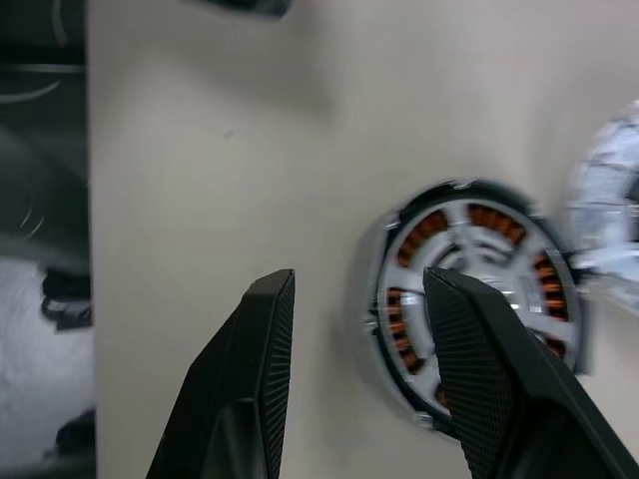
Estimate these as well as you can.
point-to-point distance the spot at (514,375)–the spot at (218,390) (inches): 2
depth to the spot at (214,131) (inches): 6
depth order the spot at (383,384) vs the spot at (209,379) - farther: spot at (383,384)
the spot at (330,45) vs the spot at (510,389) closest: spot at (510,389)
